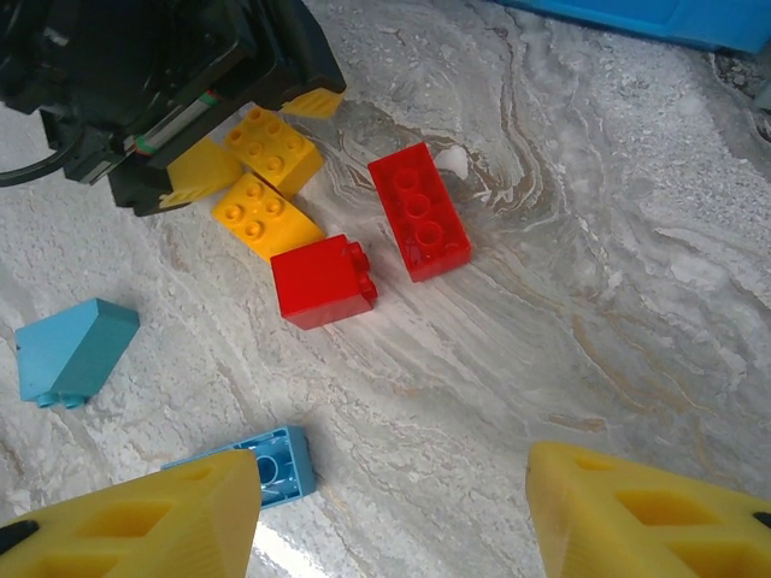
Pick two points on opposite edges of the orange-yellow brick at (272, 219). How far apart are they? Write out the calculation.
Real size: about 3.0 cm
Edge pixels: (250, 246), (287, 202)
Size in pixels = sqrt((287 - 250)^2 + (246 - 202)^2) = 57 px
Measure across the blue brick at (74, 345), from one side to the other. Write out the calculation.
Real size: about 4.8 cm
Edge pixels: (60, 311), (94, 394)
Size in pixels = sqrt((94 - 60)^2 + (394 - 311)^2) = 90 px
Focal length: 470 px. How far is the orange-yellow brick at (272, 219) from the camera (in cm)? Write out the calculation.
Depth = focal length * real size / size in pixels = 470 * 3.0 / 57 = 24.7 cm
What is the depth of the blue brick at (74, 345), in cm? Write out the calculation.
Depth = focal length * real size / size in pixels = 470 * 4.8 / 90 = 25.1 cm
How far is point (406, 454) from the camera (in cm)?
22.0
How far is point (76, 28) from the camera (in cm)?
13.7
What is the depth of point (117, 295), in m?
0.272
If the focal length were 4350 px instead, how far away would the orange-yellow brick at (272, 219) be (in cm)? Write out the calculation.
Depth = focal length * real size / size in pixels = 4350 * 3.0 / 57 = 228.9 cm
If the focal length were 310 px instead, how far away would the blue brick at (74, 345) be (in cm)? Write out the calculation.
Depth = focal length * real size / size in pixels = 310 * 4.8 / 90 = 16.5 cm
